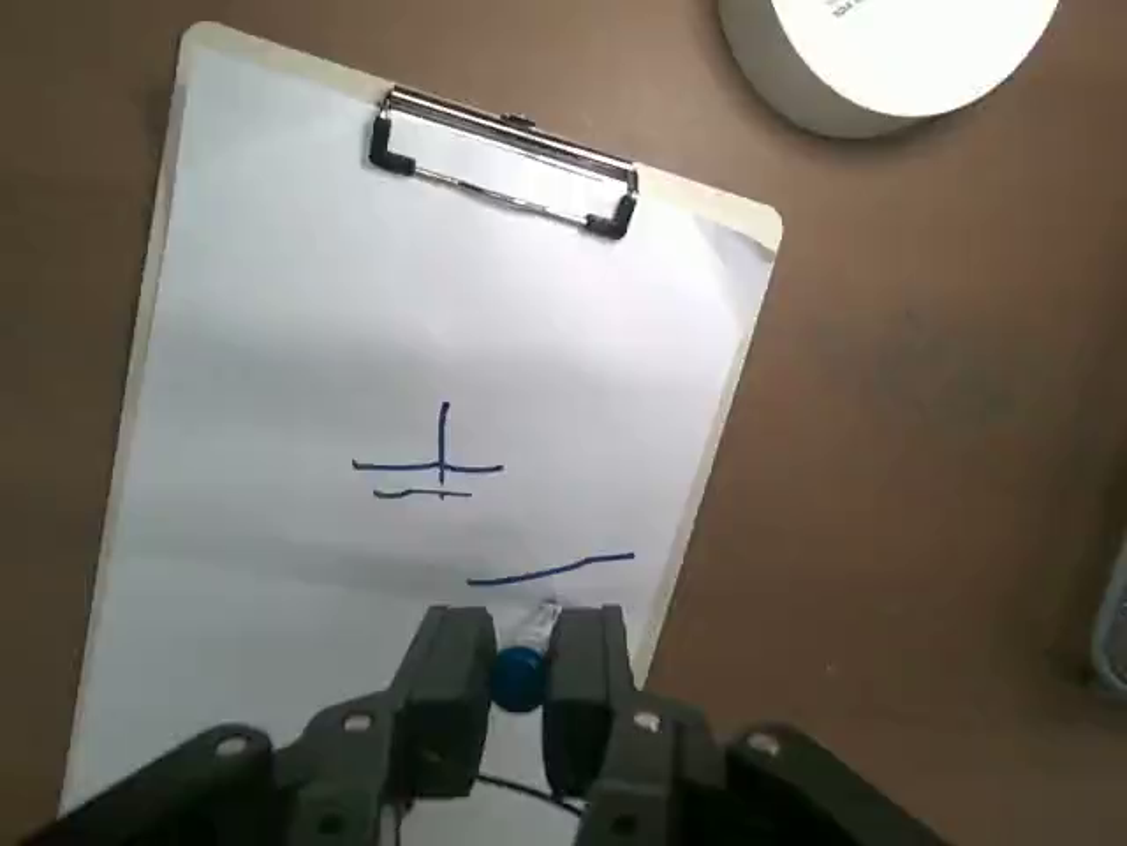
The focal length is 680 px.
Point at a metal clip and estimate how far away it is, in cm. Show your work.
Position in the image: (502, 163)
Edges: (373, 120), (636, 200)
Size in the image = √((636 - 373)² + (200 - 120)²) = 275 px
Real size ≈ 9.5 cm
Depth = focal length · real size / size in the image = 680 · 9.5 / 275 = 23.5 cm
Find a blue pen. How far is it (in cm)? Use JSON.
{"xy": [518, 679], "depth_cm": 13.2}
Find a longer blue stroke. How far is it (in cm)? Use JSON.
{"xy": [552, 571], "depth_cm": 28.3}
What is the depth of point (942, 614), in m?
0.326
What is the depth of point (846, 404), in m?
0.292
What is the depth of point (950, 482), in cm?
31.1
